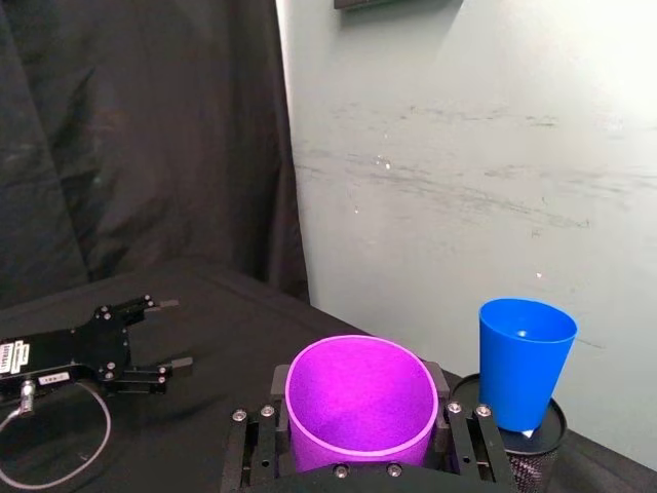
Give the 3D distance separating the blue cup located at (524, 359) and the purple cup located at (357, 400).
approx. 15.0 centimetres
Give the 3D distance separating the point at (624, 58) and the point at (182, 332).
approx. 69.5 centimetres
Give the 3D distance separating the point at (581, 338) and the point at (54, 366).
approx. 69.7 centimetres
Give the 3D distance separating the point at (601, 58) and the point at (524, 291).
approx. 35.9 centimetres
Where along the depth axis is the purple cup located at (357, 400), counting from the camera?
approx. 16.6 centimetres
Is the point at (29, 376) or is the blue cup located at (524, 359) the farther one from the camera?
the point at (29, 376)
